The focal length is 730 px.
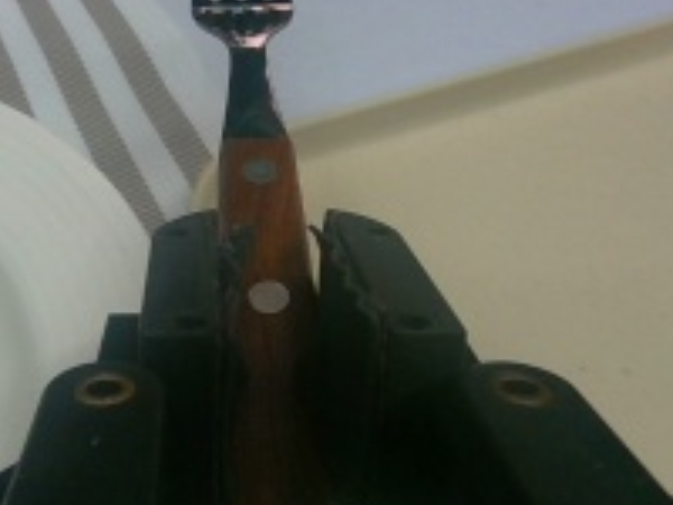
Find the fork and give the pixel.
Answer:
[243,1]

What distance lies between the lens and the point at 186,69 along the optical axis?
0.823 feet

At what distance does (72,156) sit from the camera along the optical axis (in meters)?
0.171

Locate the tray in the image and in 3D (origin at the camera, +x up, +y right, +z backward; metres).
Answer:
[664,217], at (0.010, 0.093, -0.231)

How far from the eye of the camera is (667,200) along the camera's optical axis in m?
0.235

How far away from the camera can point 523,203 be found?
0.741 feet

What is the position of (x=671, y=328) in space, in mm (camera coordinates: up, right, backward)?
(-19, 84, -206)

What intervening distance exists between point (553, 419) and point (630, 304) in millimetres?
148

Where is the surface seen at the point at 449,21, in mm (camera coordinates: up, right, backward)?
(87, 41, -286)

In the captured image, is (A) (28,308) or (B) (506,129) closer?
(A) (28,308)

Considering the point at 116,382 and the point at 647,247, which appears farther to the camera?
the point at 647,247

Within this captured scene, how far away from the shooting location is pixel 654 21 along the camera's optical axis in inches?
11.85

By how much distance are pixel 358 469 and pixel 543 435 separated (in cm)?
2.1

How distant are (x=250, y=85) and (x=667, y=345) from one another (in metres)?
0.125

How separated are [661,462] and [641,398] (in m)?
0.016

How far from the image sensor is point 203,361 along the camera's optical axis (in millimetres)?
77

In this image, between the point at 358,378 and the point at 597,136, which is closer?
the point at 358,378

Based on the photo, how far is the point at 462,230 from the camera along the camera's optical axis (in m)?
0.215

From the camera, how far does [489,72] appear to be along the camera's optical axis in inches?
9.68
